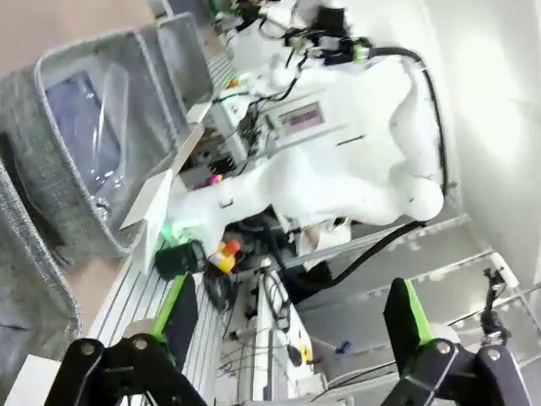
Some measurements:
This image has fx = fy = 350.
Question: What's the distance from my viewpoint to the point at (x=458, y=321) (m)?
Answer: Approx. 2.64m

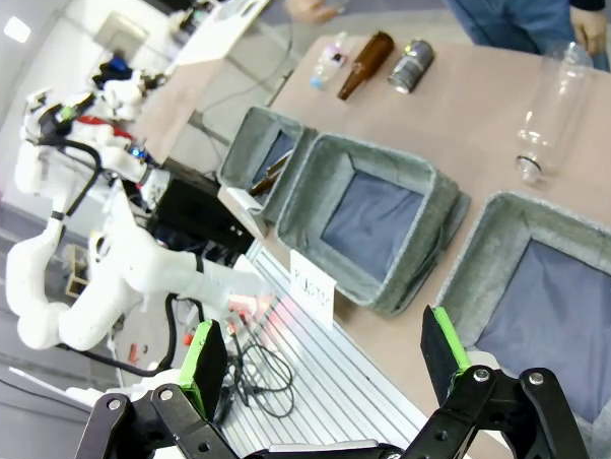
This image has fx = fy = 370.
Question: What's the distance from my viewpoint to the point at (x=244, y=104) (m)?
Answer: Approx. 2.82m

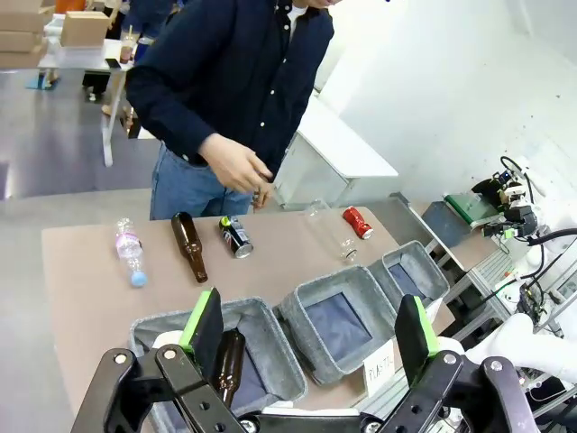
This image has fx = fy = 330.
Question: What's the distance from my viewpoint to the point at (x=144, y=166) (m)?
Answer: Approx. 1.82m

